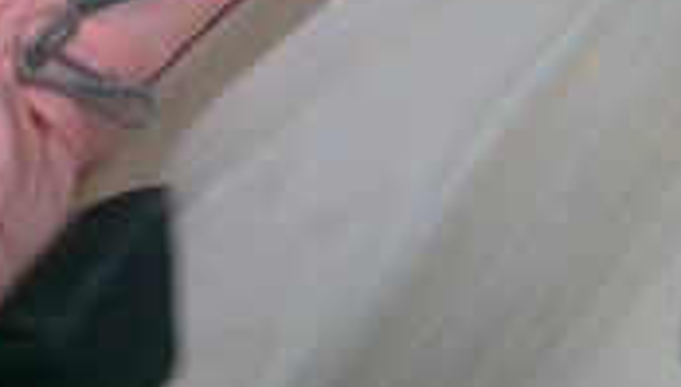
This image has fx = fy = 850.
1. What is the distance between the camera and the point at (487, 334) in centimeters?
Approximately 17.7 centimeters.
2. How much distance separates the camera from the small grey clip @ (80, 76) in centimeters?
Approximately 16.4 centimeters.
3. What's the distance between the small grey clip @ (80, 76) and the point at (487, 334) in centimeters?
Approximately 9.7 centimeters.
